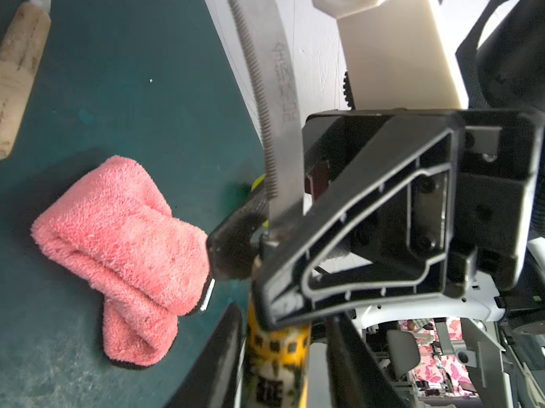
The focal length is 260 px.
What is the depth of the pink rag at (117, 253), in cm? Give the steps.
Actual size ≈ 12.0 cm
Edge pixels: (63, 195), (177, 316)
Size in pixels = √((177 − 63)² + (316 − 195)²) = 166 px
Distance = focal length × actual size ÷ size in pixels = 260 × 12.0 ÷ 166 = 18.8 cm
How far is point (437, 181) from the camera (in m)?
0.095
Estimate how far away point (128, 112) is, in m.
0.288
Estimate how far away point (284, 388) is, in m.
0.078
